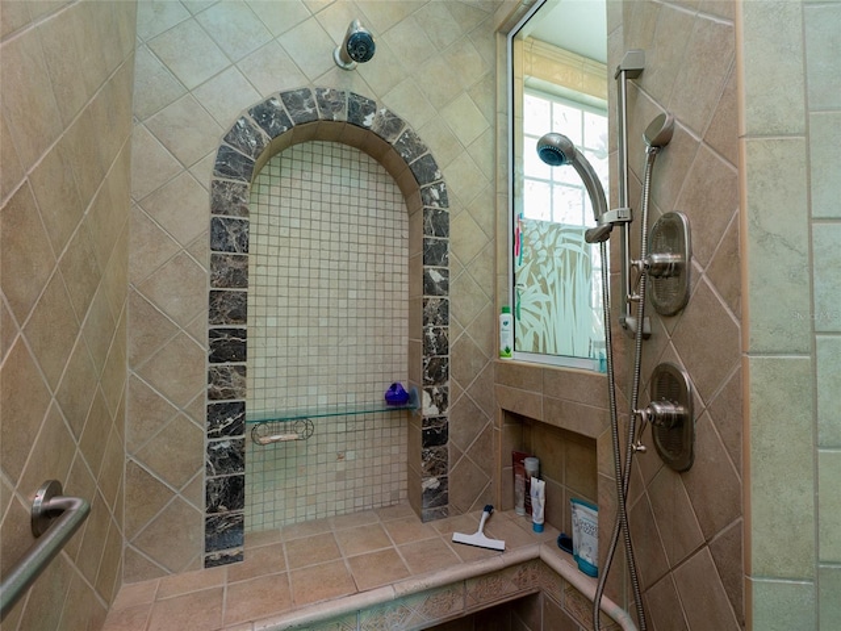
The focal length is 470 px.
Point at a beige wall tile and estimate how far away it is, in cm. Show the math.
Pixel: (781, 467)
Opposite edges: (778, 359), (786, 577)
Span in pixels = √((786 − 778)² + (577 − 359)²) = 218 px
Real span ≈ 32.5 cm
Depth = focal length × real span / span in pixels = 470 × 32.5 / 218 = 70.1 cm
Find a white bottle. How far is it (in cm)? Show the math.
Pixel: (506, 333)
Opposite edges: (506, 306), (506, 358)
Span in pixels = 358 − 306 = 52 px
Real span ≈ 15.4 cm
Depth = focal length × real span / span in pixels = 470 × 15.4 / 52 = 139.2 cm
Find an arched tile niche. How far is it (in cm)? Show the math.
Pixel: (233, 289)
Opposite edges: (241, 558), (343, 92)
Span in pixels = √((343 − 241)² + (558 − 92)²) = 477 px
Real span ≈ 127.5 cm
Depth = focal length × real span / span in pixels = 470 × 127.5 / 477 = 125.6 cm
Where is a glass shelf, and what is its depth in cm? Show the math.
Pixel: (333, 410)
Opposite edges: (246, 420), (417, 402)
Span in pixels = √((417 − 246)² + (420 − 402)²) = 172 px
Real span ≈ 49.7 cm
Depth = focal length × real span / span in pixels = 470 × 49.7 / 172 = 135.8 cm
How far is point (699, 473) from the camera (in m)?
0.787
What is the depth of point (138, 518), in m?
1.084
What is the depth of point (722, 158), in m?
0.748
